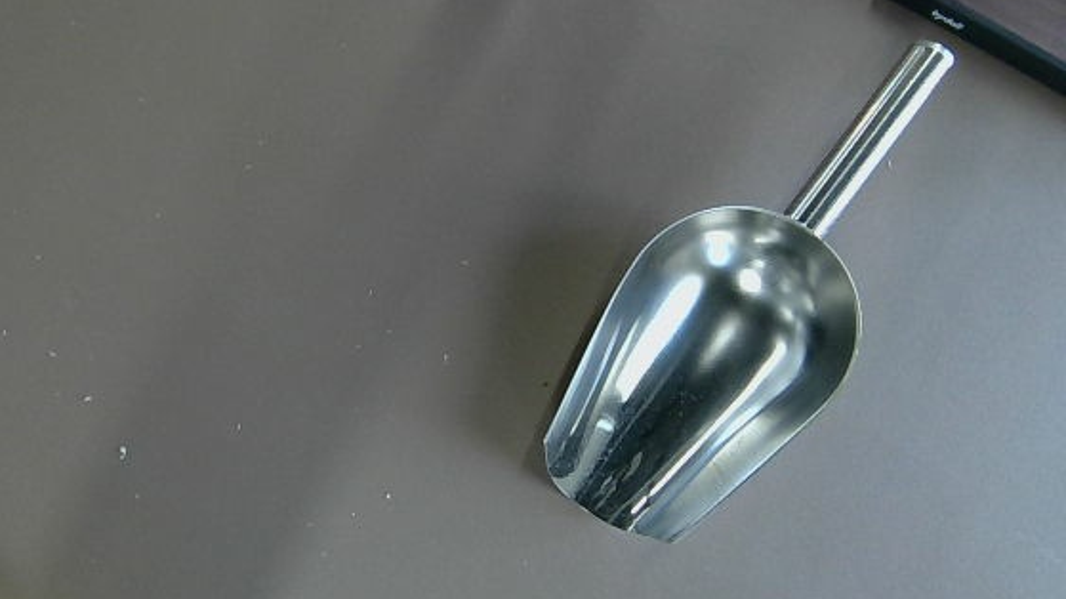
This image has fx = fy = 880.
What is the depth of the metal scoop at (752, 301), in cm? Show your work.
Physical span ≈ 23.9 cm
Endpoints: (590, 511), (948, 50)
Span in pixels = √((948 − 590)² + (511 − 50)²) = 584 px
Distance = focal length × physical span / span in pixels = 880 × 23.9 / 584 = 36.0 cm
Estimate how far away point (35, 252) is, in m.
0.38
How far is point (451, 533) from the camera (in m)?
0.38
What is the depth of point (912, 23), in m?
0.42
